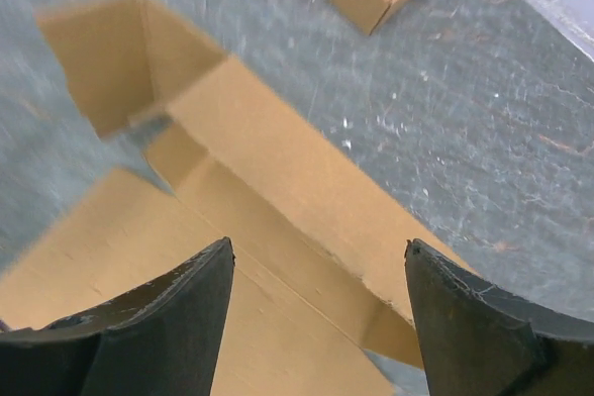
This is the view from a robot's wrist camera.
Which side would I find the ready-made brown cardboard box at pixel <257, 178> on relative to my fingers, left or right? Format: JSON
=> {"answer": "left"}
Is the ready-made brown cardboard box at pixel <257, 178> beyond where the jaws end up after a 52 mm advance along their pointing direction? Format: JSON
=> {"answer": true}
